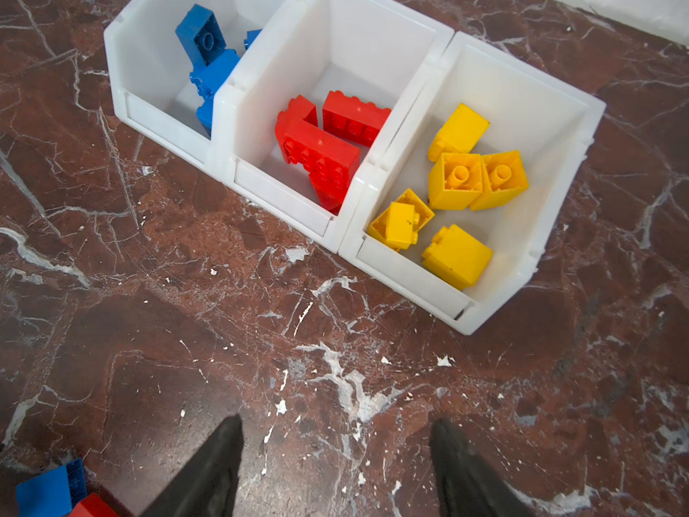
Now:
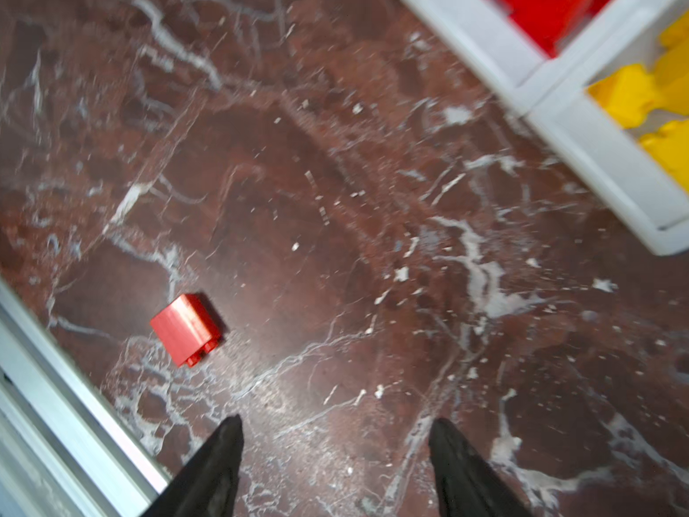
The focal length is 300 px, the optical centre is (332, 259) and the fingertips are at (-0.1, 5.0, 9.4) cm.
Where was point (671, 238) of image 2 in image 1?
[465, 323]
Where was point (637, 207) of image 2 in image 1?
[434, 307]
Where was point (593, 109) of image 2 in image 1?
[377, 244]
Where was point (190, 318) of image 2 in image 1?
out of view
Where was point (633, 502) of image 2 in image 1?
out of view
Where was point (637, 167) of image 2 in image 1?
[421, 279]
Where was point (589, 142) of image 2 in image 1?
[384, 268]
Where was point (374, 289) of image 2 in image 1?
[260, 429]
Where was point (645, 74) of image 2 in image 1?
[408, 204]
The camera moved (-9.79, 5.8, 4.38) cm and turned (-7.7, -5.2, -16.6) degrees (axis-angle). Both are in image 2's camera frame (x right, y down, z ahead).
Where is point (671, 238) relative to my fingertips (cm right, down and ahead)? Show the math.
Match in image 1: (465, 323)
Lens distortion: small
Without the rotation = (465, 323) rotated by (7.7, 5.2, 16.6) degrees = (475, 324)
Parallax in x = 475 - 671 = -196 px
Pixels from centre = 475 - 332 = 143 px
Depth = (focal length * move right - pixels from centre * move ahead) / parallax = (300 * (-9.79) - 143 * 4.38) / (-196) = (-2937 - 626.34) / (-196) = -3563.34 / (-196) = 18.2 cm
Right of the camera: about 20.7 cm
Down from the camera: about -1.2 cm
From the fingertips = (right, down, depth) - fingertips = (20.7, -1.2, 18.2) - (-0.1, 5.0, 9.4) = (20.8, -6.2, 8.8) cm
Between the fingers? no
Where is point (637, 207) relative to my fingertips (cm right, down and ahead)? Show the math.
Match in image 1: (434, 307)
Lens distortion: small
Without the rotation = (434, 307) rotated by (7.7, 5.2, 16.6) degrees = (450, 299)
Parallax in x = 450 - 637 = -187 px
Pixels from centre = 450 - 332 = 118 px
Depth = (focal length * move right - pixels from centre * move ahead) / parallax = (300 * (-9.79) - 118 * 4.38) / (-187) = (-2937 - 516.84) / (-187) = -3453.84 / (-187) = 18.5 cm
Right of the camera = (x - centre x) * depth / focal length = (637 - 332) * 18.5 / 300 = 18.8 cm
Down from the camera = (y - centre y) * depth / focal length = (207 - 259) * 18.5 / 300 = -3.2 cm
From the fingertips = (right, down, depth) - fingertips = (18.8, -3.2, 18.5) - (-0.1, 5.0, 9.4) = (18.9, -8.2, 9.1) cm
Between the fingers? no
